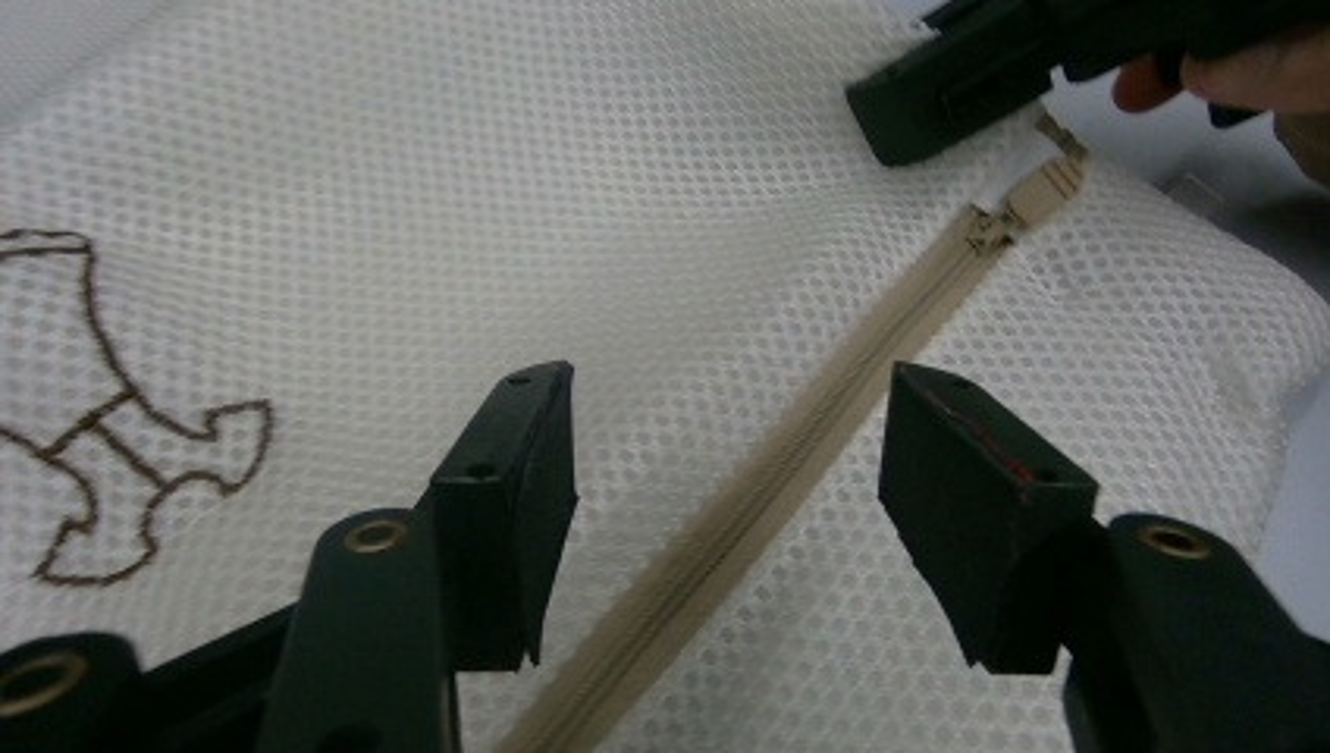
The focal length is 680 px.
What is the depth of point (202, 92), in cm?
17.1
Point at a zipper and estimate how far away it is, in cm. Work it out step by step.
Position in the image: (647, 625)
Edges: (771, 430), (823, 475)
Size in pixels = √((823 - 771)² + (475 - 430)²) = 69 px
True size ≈ 1.4 cm
Depth = focal length × true size / size in pixels = 680 × 1.4 / 69 = 13.8 cm
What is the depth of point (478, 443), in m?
0.081
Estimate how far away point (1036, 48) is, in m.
0.149
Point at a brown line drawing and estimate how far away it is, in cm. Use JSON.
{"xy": [51, 456], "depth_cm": 13.9}
